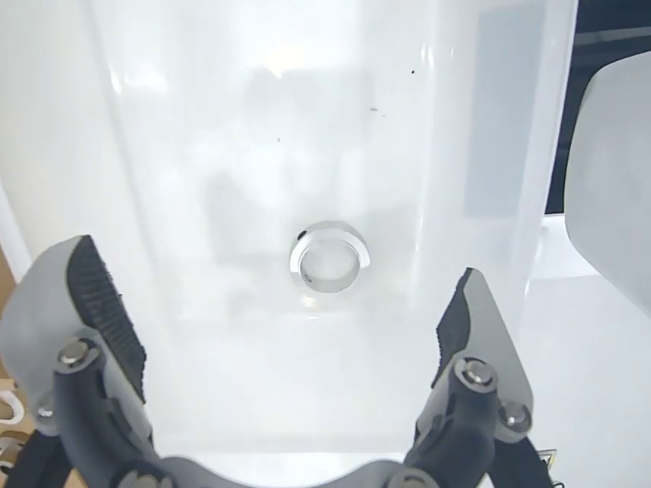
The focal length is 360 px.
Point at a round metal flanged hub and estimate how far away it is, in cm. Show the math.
Pixel: (327, 257)
Endpoints: (290, 257), (369, 257)
Span in the image = 369 - 290 = 79 px
Real span ≈ 4.7 cm
Distance from the camera = focal length * real span / span in the image = 360 * 4.7 / 79 = 21.4 cm
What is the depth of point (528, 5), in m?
0.166
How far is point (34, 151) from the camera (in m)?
0.219
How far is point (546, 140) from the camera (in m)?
0.191
